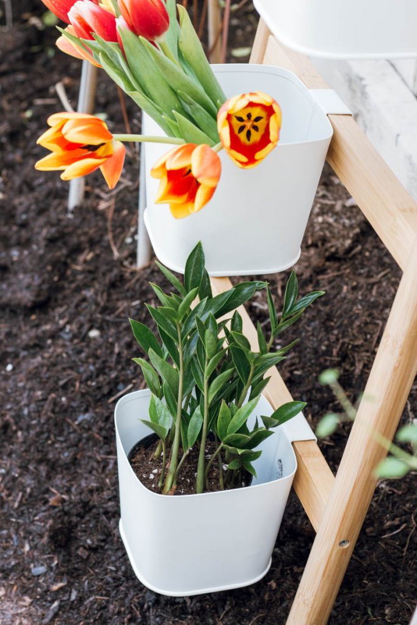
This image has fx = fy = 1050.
**Question:** Can I get the width of the white planter at top located at (249, 195) (cm)? Roughly is fine. Format: JSON
**Answer:** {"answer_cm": 16}

**Question:** Measure the width of the zz plant located at (210, 372) from the image. Give it in cm. Roughly is fine. Format: JSON
**Answer:** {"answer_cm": 15}

**Question:** 30cm: is the potted plant located at (205, 440) wider than that? Format: JSON
**Answer:** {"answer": false}

